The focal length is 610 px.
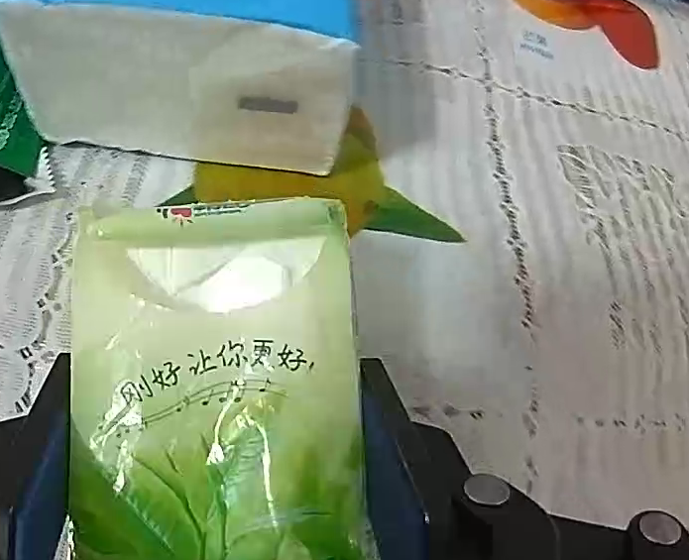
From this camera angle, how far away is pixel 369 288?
6.32 inches

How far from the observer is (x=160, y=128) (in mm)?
155

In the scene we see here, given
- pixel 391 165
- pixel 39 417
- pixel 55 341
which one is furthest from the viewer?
pixel 391 165

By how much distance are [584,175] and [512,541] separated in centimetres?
15.5

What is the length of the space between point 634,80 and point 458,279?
141 mm

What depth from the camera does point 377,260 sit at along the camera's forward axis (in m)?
0.165

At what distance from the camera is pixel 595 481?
0.150 metres

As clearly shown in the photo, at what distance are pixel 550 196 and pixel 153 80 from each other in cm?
12.7

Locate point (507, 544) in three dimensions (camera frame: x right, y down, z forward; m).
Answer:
(0.022, 0.034, 0.071)

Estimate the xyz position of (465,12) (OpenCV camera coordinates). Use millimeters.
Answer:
(52, -105, 226)

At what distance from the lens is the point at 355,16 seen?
0.438 ft

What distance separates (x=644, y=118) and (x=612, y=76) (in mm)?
23

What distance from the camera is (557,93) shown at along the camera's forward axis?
215mm

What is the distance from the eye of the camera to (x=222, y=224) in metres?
0.106

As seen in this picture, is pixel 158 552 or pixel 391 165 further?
pixel 391 165

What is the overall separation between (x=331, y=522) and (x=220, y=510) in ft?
0.058

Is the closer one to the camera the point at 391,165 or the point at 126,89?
the point at 126,89

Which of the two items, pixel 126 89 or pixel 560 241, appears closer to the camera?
pixel 126 89

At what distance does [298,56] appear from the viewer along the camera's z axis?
5.23 inches

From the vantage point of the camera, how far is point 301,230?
0.109 meters

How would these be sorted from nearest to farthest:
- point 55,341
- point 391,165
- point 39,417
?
point 39,417, point 55,341, point 391,165

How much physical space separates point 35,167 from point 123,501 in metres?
0.109

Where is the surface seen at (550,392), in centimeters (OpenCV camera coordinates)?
(5.7, 3.1, 15.9)
